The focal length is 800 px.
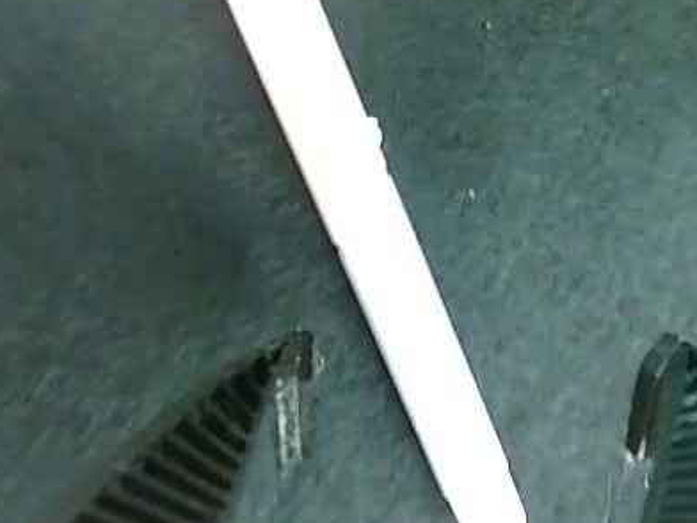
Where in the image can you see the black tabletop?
(4, 216)

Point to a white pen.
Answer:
[360,194]

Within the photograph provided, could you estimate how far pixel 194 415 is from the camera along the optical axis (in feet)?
0.359

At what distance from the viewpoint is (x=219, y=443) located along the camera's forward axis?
0.107 meters

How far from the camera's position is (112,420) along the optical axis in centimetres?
16.6

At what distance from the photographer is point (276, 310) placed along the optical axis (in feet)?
0.575

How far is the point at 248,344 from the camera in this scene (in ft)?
0.569
